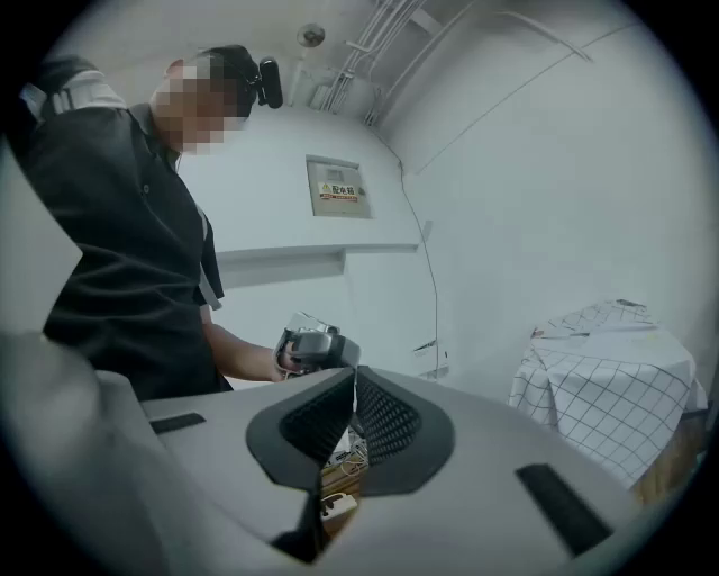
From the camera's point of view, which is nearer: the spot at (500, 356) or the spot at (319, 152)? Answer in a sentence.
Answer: Of the two, the spot at (500, 356) and the spot at (319, 152), the one nearest the camera is the spot at (500, 356).
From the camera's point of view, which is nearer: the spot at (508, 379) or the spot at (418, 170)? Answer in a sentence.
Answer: Of the two, the spot at (508, 379) and the spot at (418, 170), the one nearest the camera is the spot at (508, 379).
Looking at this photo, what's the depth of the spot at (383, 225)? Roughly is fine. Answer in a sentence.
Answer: The spot at (383, 225) is at a depth of 124 centimeters.
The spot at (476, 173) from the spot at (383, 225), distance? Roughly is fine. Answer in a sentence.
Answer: Measured point to point, the spot at (476, 173) and the spot at (383, 225) are 78 centimeters apart.
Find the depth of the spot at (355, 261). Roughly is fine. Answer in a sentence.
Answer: The depth of the spot at (355, 261) is 113 centimeters.
